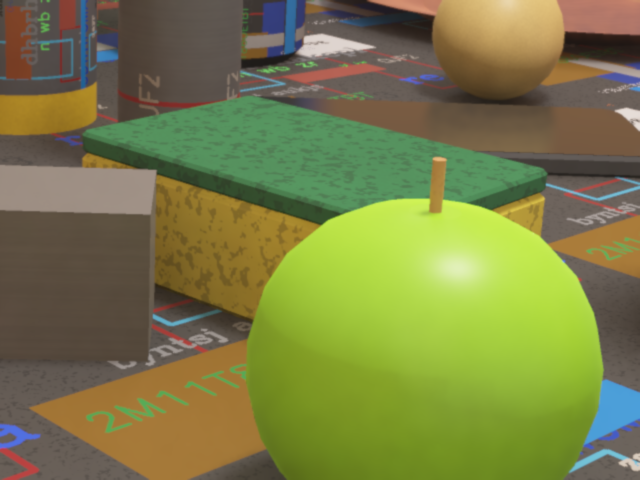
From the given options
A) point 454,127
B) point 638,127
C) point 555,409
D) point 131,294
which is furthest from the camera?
point 638,127

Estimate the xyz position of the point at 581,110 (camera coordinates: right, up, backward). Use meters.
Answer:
(0.106, 0.053, -0.603)

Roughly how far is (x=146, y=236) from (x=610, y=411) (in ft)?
0.383

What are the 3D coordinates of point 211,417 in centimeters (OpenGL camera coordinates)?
(-2.4, -4.0, -33.4)

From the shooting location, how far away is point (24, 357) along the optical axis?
0.359 metres

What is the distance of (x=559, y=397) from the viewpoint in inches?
10.33

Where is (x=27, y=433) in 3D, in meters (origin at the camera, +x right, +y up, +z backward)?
(-0.063, -0.042, -0.321)

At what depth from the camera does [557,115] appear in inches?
23.33

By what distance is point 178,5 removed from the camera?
0.486 m

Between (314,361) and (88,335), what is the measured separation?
111 millimetres

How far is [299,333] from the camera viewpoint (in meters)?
0.265

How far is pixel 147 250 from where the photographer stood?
1.154ft

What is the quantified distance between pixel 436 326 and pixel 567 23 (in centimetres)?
59.1

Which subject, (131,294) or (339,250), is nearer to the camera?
(339,250)

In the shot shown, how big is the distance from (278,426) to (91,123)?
1.068 feet

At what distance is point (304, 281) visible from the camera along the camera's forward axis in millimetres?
269

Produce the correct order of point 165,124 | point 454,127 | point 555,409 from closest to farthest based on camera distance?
point 555,409
point 165,124
point 454,127

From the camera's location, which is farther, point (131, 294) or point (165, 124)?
point (165, 124)

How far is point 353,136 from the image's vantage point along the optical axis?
42.4cm

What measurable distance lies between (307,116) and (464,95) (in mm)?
223

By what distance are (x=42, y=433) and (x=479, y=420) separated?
11.1cm

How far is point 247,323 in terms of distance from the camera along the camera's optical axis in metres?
0.388

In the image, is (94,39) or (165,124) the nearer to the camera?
(165,124)
